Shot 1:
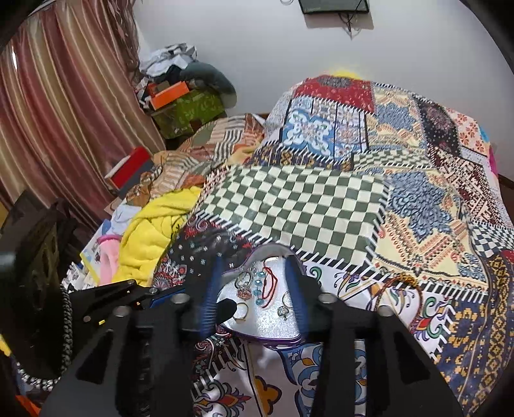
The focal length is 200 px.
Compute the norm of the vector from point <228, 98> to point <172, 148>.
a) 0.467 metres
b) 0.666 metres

b

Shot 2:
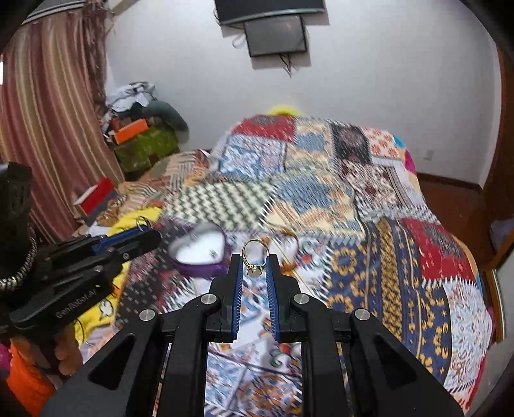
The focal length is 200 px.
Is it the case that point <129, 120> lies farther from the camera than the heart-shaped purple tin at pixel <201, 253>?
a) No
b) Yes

b

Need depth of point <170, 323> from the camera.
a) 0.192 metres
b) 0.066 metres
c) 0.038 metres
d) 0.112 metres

b

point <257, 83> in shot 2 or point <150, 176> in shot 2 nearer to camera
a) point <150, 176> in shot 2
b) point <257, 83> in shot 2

a

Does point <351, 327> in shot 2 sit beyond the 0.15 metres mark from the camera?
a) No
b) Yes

a

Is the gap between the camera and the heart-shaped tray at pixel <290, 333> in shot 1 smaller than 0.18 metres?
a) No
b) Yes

b

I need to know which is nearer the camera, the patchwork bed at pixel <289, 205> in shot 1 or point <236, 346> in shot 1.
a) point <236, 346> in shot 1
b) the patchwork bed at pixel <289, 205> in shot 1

a

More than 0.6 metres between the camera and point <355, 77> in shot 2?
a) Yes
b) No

a

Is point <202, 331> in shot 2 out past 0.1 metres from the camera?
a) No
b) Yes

a

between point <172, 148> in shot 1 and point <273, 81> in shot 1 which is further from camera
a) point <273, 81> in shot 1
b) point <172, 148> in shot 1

b

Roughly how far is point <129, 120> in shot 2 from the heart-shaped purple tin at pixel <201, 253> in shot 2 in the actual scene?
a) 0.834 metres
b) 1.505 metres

b

